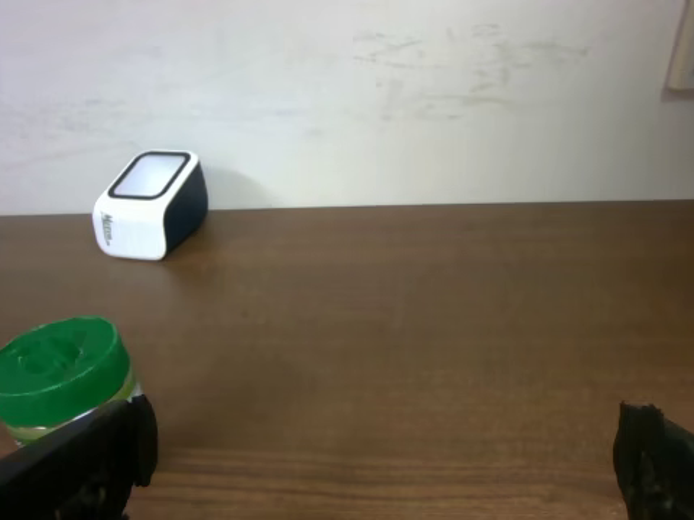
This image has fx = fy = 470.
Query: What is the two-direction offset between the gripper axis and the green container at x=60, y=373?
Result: Left: 163 millimeters and down: 84 millimeters.
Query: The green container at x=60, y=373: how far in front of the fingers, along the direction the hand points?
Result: 122 millimeters.
